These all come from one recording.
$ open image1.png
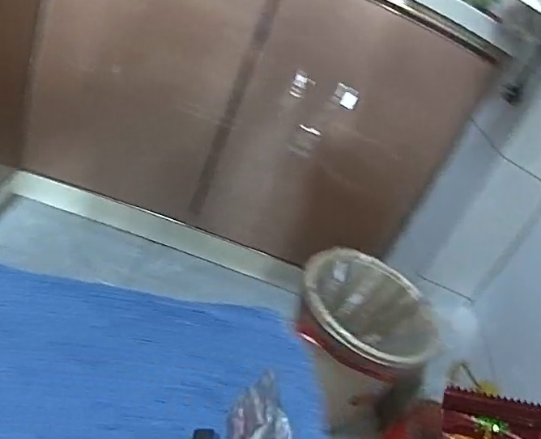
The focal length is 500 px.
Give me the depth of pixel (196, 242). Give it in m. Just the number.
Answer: 1.190
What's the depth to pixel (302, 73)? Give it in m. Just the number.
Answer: 0.958
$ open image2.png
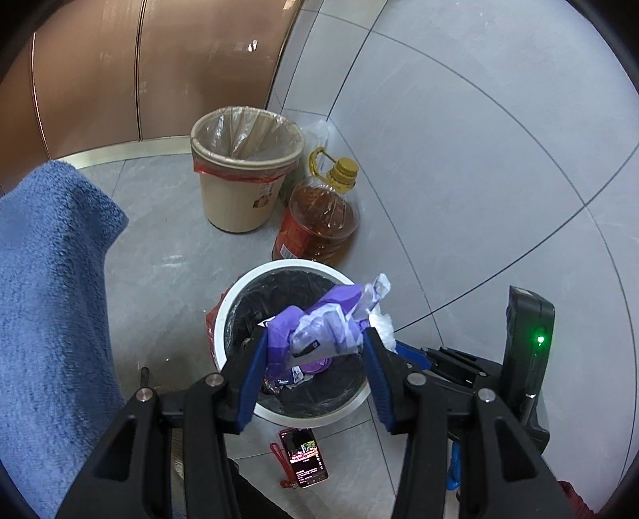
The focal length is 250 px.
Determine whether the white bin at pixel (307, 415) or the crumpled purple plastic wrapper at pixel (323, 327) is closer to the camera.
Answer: crumpled purple plastic wrapper
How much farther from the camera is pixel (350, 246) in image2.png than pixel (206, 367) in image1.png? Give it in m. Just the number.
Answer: 0.220
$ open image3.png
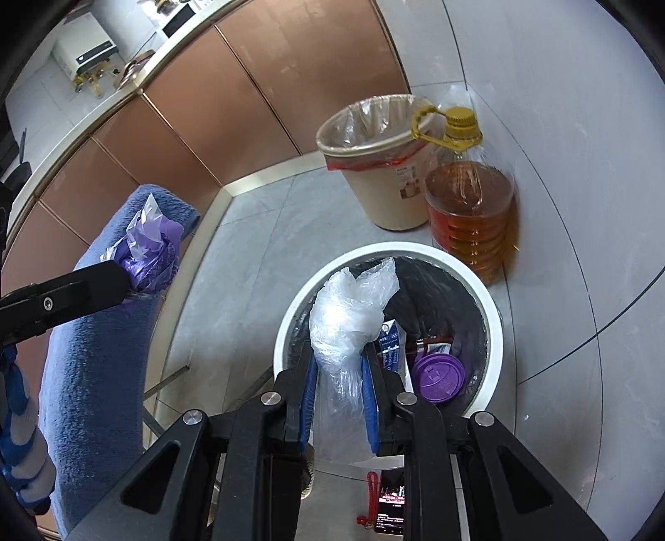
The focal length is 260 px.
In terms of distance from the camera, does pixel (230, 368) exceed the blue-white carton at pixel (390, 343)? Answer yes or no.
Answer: yes
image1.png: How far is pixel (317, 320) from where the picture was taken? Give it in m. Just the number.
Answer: 0.797
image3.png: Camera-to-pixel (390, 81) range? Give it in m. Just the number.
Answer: 0.589
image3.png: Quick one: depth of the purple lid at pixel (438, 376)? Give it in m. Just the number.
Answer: 0.343
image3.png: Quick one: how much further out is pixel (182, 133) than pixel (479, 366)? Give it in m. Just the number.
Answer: 0.573
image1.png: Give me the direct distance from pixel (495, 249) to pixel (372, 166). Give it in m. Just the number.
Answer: 0.311
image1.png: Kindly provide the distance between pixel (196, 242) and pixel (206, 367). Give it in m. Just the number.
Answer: 0.833
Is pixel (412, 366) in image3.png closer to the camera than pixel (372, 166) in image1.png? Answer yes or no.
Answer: yes
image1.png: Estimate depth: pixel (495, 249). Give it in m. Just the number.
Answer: 0.911
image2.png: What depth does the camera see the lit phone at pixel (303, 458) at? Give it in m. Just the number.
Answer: 0.426
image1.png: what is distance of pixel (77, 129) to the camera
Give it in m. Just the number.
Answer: 1.052
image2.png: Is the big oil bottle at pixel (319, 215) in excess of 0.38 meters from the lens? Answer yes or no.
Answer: yes
